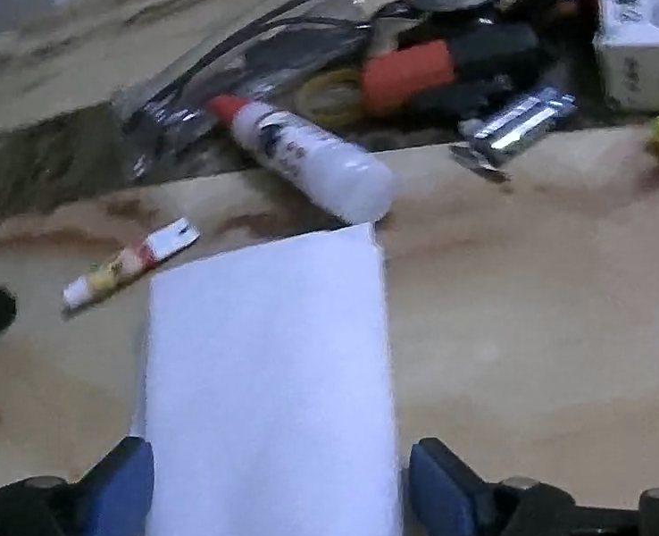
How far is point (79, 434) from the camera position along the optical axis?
0.214 metres

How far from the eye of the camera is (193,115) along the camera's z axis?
1.043ft

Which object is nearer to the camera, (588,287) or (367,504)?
(367,504)

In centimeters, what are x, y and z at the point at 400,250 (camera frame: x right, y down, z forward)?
(2.4, -0.6, 22.7)

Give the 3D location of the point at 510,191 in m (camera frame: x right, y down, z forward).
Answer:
(0.064, -0.027, 0.230)

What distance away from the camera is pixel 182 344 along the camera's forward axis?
181 millimetres

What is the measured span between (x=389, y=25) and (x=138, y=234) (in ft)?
0.475

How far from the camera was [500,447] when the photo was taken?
0.543 feet

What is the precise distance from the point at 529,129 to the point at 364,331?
11.6cm

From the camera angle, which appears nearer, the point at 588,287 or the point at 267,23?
the point at 588,287

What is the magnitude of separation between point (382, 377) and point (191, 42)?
336 millimetres

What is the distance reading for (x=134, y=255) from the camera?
0.860 feet

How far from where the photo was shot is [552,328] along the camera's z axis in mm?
186

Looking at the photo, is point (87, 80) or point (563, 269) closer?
point (563, 269)

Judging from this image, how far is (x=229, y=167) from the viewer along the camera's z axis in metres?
0.298

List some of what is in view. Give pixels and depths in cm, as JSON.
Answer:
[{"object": "table", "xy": [641, 338], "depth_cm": 17.3}]

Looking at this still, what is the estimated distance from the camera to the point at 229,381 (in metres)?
0.169
